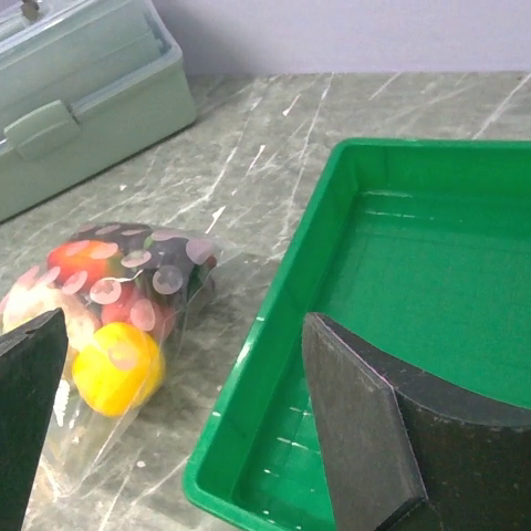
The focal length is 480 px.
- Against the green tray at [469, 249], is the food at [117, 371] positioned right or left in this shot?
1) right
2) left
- 2)
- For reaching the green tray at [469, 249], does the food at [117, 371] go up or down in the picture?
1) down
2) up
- 2)
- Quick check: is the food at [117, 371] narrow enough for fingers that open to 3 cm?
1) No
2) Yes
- 1)
